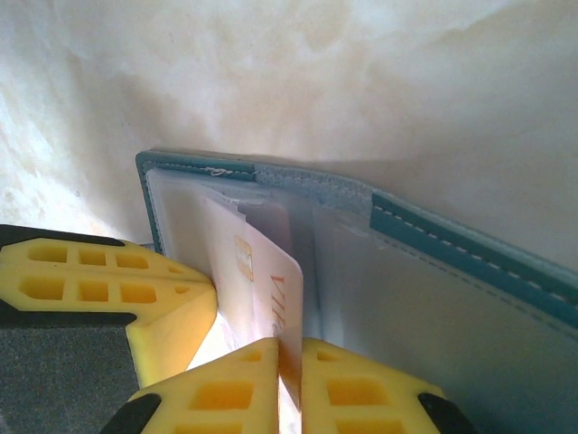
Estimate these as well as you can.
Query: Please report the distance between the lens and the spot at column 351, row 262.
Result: About 92 millimetres.
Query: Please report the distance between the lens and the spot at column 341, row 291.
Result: About 97 millimetres.
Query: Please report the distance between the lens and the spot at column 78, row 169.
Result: About 176 millimetres.
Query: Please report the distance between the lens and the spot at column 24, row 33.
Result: About 153 millimetres.
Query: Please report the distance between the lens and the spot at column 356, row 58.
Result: About 77 millimetres.
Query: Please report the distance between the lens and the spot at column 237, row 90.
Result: About 99 millimetres.
